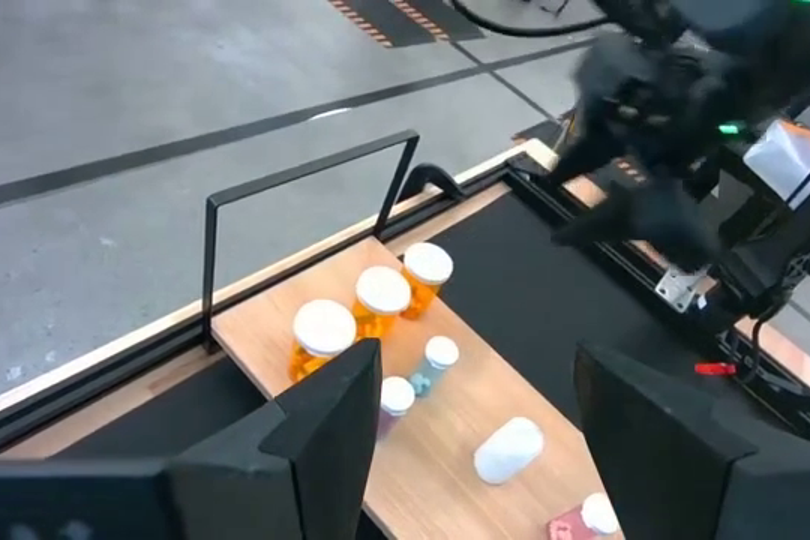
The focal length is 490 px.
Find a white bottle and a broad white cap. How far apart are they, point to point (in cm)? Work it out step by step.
White bottle: at (512, 447), depth ≈ 35.7 cm
Broad white cap: at (381, 285), depth ≈ 40.1 cm
Offset in the image plane ≈ 15.5 cm
Depth offset = 40.1 - 35.7 = 4.4 cm
Distance = √(offset in the image plane² + depth offset²) = √(15.5² + 4.4²) = 16.1 cm
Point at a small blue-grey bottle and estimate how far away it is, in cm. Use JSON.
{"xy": [441, 353], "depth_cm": 38.5}
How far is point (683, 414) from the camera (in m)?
0.070
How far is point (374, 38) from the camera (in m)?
2.740
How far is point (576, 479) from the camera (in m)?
0.425
